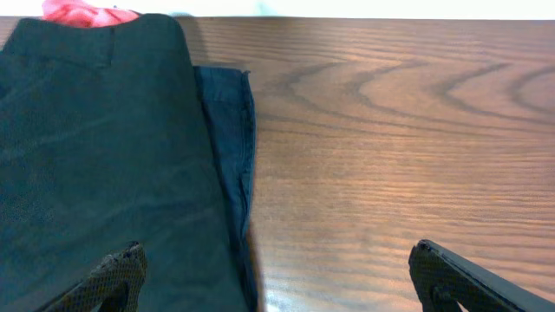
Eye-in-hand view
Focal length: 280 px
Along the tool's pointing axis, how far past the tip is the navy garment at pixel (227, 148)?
Approximately 19 centimetres

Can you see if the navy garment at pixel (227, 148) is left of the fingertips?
Yes

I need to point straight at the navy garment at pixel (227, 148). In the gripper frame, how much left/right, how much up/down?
Left by 5 centimetres and down by 5 centimetres

